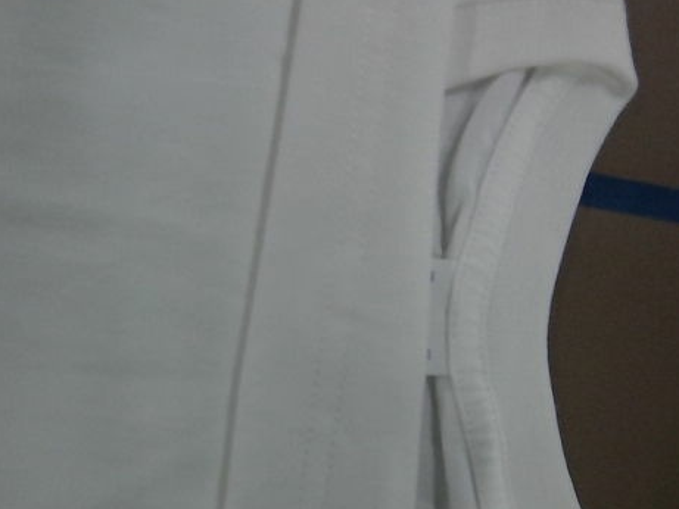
* **depth separation the surface at (148, 137) to the surface at (589, 174):** 3.2 centimetres
* **lens-to-small neck label at (441, 321) distance:** 17.2 centimetres
* **point-to-point distance the small neck label at (441, 321)–the surface at (662, 431):** 7.2 centimetres
* **the surface at (601, 442) z distance from camera:** 18.3 centimetres
* **the surface at (245, 143) depth value:** 16.4 centimetres
* **depth reading for the surface at (301, 268):** 16.3 centimetres
